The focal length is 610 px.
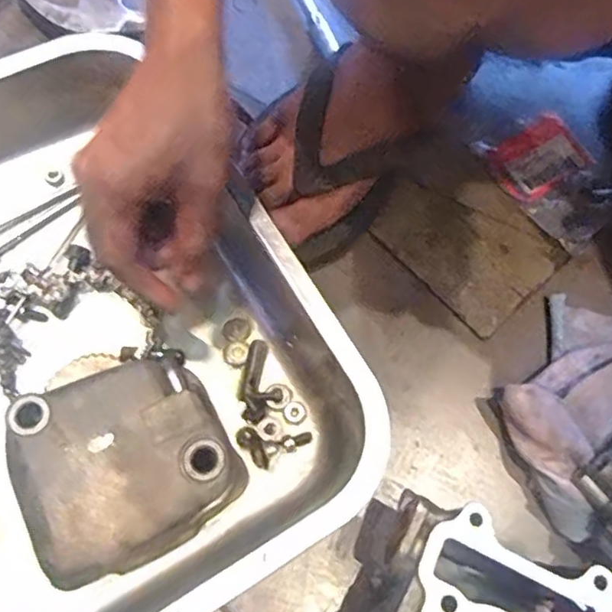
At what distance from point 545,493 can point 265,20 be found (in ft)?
1.387

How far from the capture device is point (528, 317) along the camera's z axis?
43.0cm

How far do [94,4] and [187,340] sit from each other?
0.912 feet

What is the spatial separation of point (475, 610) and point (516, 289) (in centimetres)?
22.7

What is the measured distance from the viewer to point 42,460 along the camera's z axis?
0.320 m

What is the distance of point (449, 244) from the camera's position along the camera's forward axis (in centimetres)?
44.4

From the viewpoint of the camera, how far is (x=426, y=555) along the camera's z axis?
28.7cm

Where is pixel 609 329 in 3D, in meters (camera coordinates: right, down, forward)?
(0.209, 0.016, 0.422)

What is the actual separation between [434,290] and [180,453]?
21.1 cm

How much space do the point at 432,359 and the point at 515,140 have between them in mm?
193

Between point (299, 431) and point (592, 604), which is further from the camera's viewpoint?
point (299, 431)

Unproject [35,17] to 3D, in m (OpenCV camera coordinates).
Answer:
(-0.219, -0.234, 0.484)

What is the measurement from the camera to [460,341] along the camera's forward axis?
420mm

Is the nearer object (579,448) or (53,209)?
(579,448)

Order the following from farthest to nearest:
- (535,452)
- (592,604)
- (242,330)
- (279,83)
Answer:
(279,83) → (242,330) → (535,452) → (592,604)

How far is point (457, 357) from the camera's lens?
0.417 metres

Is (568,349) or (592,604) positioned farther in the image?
(568,349)

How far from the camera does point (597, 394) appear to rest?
0.382 metres

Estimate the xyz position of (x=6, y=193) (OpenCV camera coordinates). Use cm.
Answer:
(-21.7, -8.2, 43.6)

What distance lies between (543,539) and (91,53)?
0.423 m

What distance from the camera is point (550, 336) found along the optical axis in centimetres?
42.0

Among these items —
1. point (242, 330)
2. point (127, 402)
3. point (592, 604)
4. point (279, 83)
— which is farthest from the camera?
point (279, 83)

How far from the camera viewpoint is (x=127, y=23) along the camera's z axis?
46.2 cm
